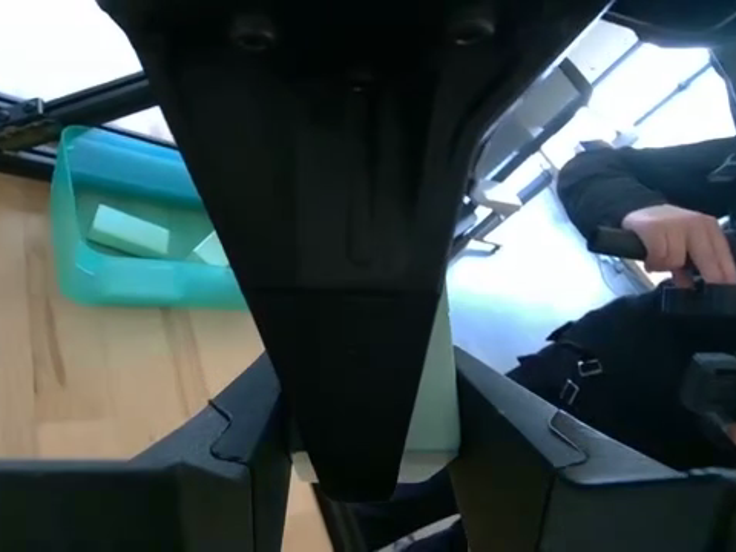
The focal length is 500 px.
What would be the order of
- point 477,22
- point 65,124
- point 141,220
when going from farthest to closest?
1. point 141,220
2. point 65,124
3. point 477,22

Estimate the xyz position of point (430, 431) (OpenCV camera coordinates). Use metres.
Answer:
(0.010, 0.027, 0.086)

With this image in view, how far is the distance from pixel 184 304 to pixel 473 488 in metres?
0.375

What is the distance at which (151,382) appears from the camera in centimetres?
35.9

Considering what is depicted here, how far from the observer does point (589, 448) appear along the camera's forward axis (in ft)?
0.215

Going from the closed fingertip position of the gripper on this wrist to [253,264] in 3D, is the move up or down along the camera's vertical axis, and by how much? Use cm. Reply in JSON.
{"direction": "up", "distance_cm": 2.2}

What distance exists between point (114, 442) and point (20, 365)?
0.257 ft

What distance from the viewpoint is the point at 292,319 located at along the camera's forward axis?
6.3cm

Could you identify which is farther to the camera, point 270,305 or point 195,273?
point 195,273

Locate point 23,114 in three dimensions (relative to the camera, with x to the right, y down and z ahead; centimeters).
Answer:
(-26.6, -12.5, 36.0)

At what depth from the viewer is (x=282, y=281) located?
0.196ft

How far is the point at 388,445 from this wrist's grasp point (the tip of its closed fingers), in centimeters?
3.2

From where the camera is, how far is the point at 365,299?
6.2cm

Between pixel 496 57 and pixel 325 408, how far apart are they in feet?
0.166

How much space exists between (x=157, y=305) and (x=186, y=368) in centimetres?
5.9

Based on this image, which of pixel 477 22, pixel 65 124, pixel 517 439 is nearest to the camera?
pixel 477 22

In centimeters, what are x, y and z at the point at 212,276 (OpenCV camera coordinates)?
(-13.0, 0.1, 40.4)

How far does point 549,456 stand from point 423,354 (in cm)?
2.0

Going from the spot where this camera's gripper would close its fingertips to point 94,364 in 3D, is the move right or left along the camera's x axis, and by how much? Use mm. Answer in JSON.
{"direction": "left", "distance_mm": 196}

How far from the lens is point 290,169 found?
0.171ft

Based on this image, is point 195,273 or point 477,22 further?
point 195,273

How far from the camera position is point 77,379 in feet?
1.056

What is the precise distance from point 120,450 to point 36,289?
0.136 m

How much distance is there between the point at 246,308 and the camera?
475 millimetres

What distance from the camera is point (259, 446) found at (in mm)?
62

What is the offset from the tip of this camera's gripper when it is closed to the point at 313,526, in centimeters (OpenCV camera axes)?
(-4.3, 17.2, 26.5)

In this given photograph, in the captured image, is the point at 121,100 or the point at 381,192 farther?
the point at 121,100
